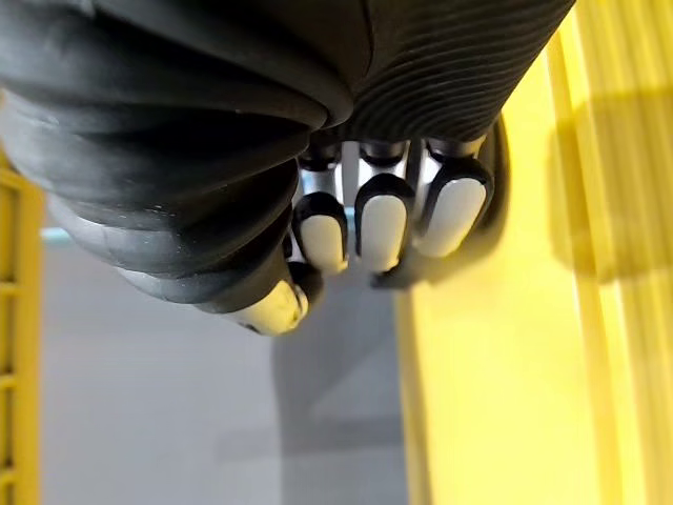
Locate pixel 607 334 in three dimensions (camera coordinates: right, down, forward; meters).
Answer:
(0.111, 0.027, 0.127)

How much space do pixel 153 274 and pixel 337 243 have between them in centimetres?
6.0

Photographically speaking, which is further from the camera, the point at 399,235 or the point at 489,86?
the point at 399,235

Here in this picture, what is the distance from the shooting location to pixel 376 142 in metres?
0.091

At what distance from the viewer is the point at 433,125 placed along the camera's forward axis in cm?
8.1

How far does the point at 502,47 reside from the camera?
6.0 cm

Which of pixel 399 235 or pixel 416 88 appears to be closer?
pixel 416 88

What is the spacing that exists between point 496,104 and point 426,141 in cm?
2.1

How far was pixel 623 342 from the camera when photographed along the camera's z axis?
12.2 centimetres

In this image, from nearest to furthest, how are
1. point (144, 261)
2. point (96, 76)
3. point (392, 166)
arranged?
point (96, 76) < point (144, 261) < point (392, 166)

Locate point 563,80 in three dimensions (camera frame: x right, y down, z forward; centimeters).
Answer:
(9.9, -7.9, 13.4)

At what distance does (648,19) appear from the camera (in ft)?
0.409

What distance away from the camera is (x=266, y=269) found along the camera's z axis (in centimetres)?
7.6

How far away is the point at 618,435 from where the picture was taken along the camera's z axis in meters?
0.126

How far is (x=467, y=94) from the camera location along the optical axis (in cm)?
7.1

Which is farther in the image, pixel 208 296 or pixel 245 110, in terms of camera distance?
pixel 208 296

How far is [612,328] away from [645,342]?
1.1 centimetres

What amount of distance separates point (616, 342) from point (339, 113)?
0.139m

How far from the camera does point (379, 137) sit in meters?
0.086

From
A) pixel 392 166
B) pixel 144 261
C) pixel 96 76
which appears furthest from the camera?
pixel 392 166

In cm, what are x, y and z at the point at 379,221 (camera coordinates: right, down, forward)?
(1.6, -1.5, 10.3)

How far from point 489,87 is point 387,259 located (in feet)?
0.204

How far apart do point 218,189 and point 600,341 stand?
158 millimetres
